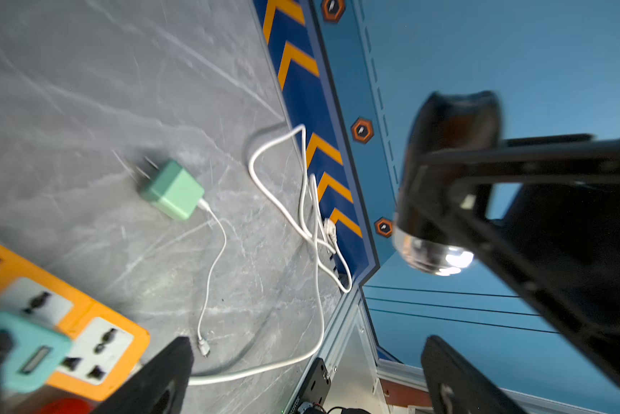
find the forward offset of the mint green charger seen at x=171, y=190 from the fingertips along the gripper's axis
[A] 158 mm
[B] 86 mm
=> A
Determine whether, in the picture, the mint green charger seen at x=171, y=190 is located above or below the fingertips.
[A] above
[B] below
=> A
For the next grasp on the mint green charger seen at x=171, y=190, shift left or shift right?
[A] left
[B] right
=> A
